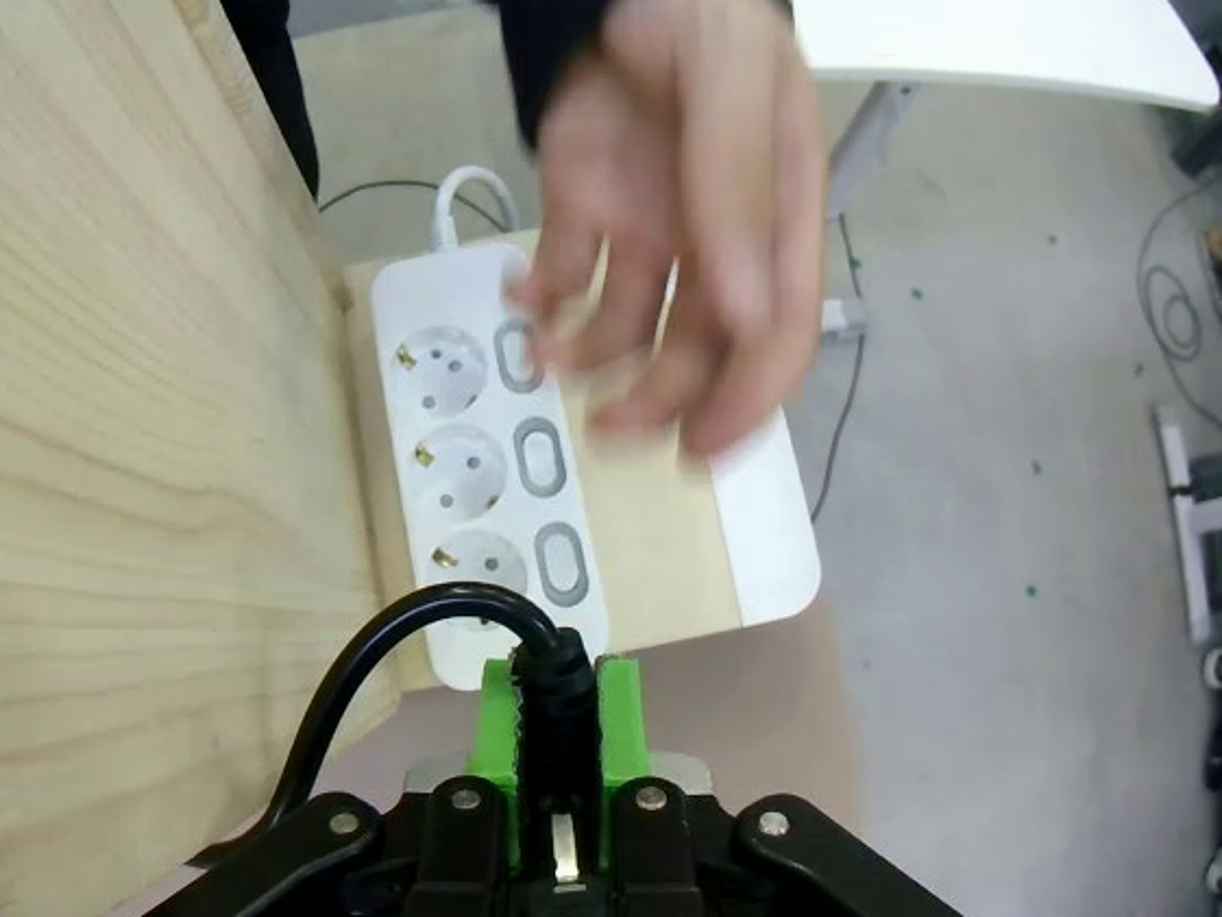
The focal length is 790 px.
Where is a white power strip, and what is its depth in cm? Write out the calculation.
Pixel: (478, 425)
Opposite edges: (398, 478), (569, 443)
Apparent size = √((569 - 398)² + (478 - 443)²) = 175 px
Actual size ≈ 6.7 cm
Depth = focal length · actual size / apparent size = 790 · 6.7 / 175 = 30.2 cm
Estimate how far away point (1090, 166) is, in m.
1.473
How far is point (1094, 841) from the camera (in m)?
1.200
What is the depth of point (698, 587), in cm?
32.7
